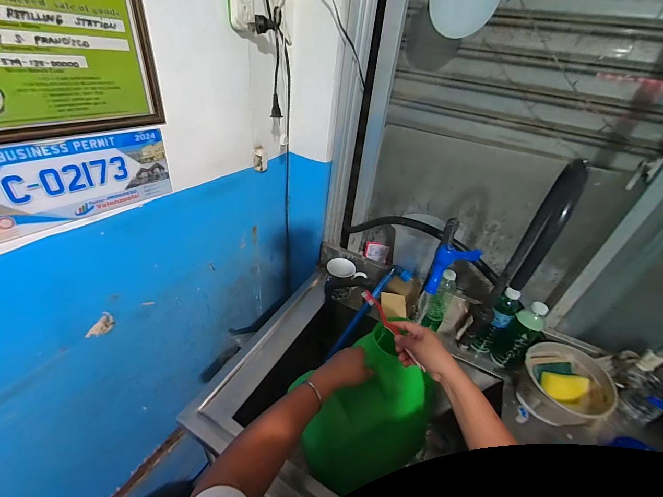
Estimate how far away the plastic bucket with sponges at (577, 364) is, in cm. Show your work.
Edge pixels: (514, 389), (617, 389)
Actual span ≈ 24.7 cm
Span in pixels = 617 − 514 = 103 px
Focal length ≈ 290 px
Distance = focal length × actual span / span in pixels = 290 × 24.7 / 103 = 69.5 cm
